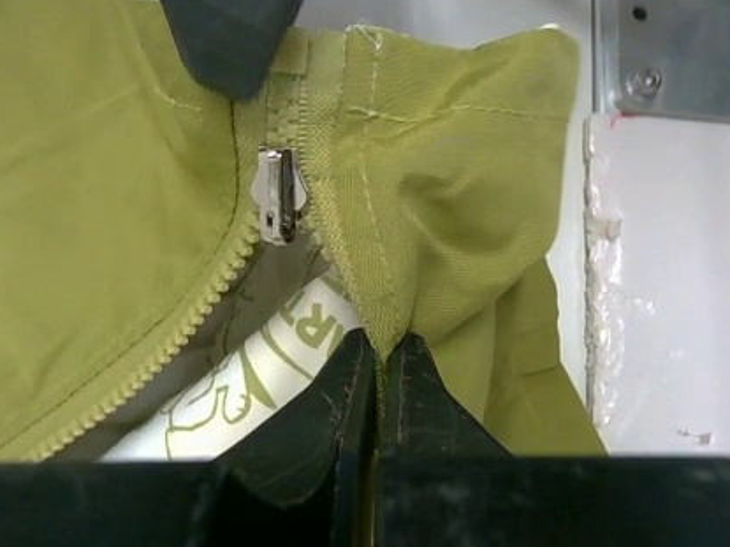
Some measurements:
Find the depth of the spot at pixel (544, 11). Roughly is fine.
about 27 cm
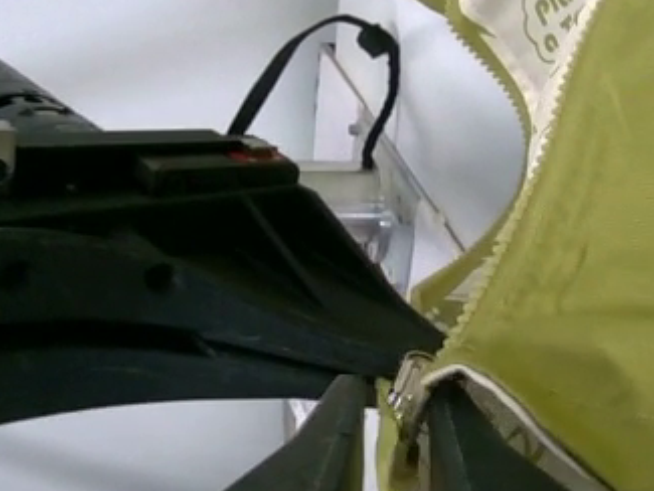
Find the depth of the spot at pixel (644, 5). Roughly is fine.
about 19 cm
